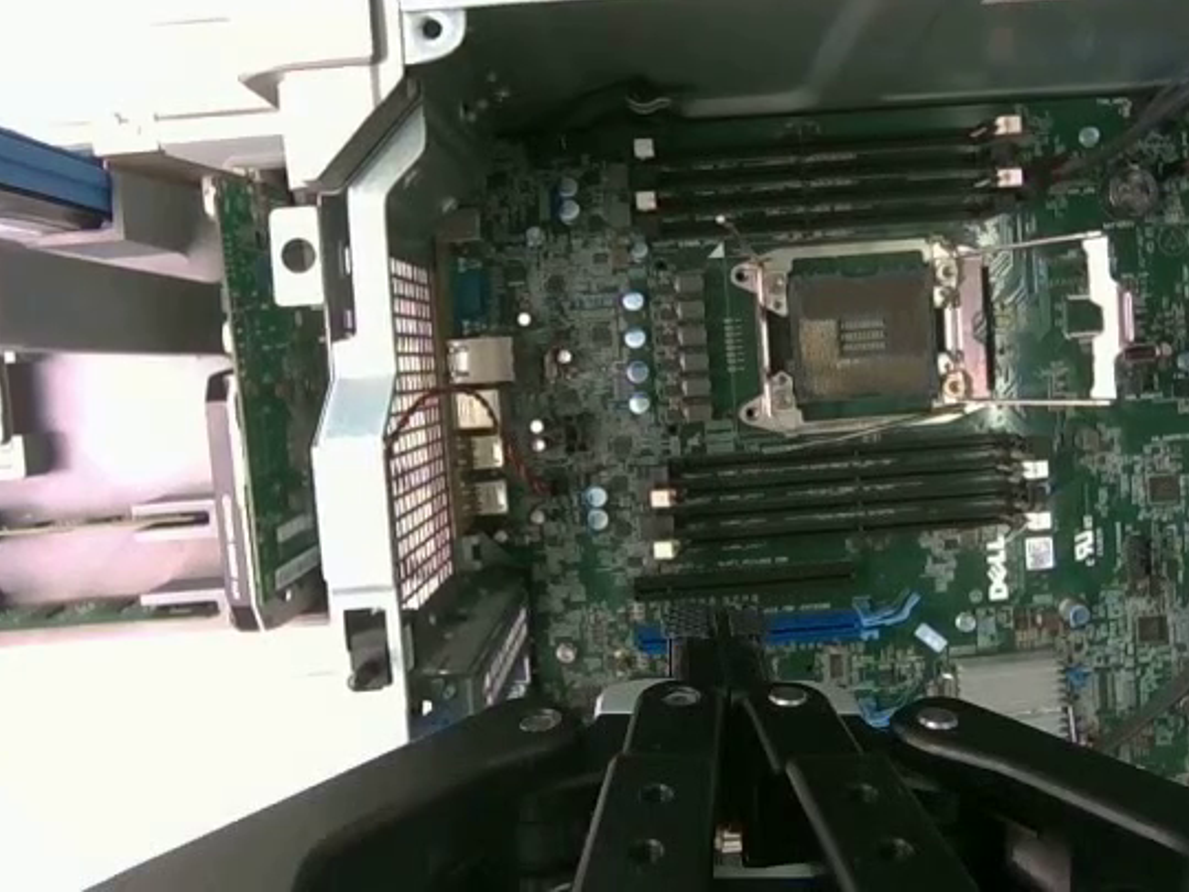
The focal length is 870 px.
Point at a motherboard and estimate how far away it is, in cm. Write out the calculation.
Pixel: (851, 379)
Edges: (812, 115), (840, 687)
Span in pixels = sqrt((840 - 812)^2 + (687 - 115)^2) = 573 px
Real span: about 23.4 cm
Distance from the camera = focal length * real span / span in pixels = 870 * 23.4 / 573 = 35.5 cm
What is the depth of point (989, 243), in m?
0.351
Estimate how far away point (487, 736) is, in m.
0.099
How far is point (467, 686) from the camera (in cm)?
24.6
